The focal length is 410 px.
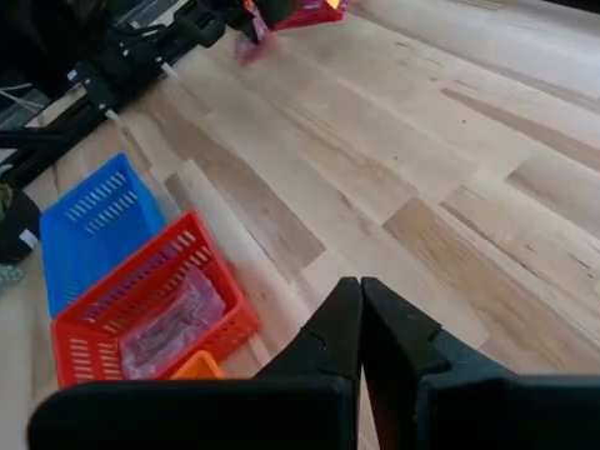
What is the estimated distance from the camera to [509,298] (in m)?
0.26

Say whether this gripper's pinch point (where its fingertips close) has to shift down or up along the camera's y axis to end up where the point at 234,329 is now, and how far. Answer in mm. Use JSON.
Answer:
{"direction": "down", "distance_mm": 57}

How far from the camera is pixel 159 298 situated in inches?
14.91

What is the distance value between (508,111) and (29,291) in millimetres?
542

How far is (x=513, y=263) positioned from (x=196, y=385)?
0.919 ft

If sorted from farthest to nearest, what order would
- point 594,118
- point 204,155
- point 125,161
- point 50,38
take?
point 50,38
point 204,155
point 125,161
point 594,118

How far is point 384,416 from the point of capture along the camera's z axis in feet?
0.26

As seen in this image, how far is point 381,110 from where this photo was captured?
0.40 meters

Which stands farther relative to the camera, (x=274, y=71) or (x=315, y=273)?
(x=274, y=71)

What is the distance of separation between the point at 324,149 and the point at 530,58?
20.5 centimetres

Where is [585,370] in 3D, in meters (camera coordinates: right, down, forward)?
(0.164, 0.084, 0.221)

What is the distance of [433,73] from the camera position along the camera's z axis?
0.39 metres

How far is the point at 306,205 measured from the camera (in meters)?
0.38

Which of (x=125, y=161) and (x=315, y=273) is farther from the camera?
(x=125, y=161)

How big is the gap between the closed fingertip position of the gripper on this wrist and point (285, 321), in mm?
224

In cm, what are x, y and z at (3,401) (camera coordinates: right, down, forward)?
(-28.9, 17.3, 41.0)

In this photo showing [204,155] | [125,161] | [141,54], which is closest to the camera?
[125,161]

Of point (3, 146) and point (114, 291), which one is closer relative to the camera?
point (114, 291)

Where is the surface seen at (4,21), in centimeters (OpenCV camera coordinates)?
(-63.1, -43.5, 90.4)

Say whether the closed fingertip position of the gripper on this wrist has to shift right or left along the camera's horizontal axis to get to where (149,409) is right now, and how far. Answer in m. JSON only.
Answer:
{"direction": "left", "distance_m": 0.031}

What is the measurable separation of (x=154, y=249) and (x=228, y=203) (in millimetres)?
97

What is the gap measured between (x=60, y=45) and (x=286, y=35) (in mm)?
310

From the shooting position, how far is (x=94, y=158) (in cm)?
58.7

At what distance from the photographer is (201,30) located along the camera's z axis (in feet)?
1.49

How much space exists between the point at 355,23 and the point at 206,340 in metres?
0.41

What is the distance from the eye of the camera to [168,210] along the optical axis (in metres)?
0.46

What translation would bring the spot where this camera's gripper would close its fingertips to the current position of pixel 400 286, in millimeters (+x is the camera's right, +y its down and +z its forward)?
(57, 27, 188)
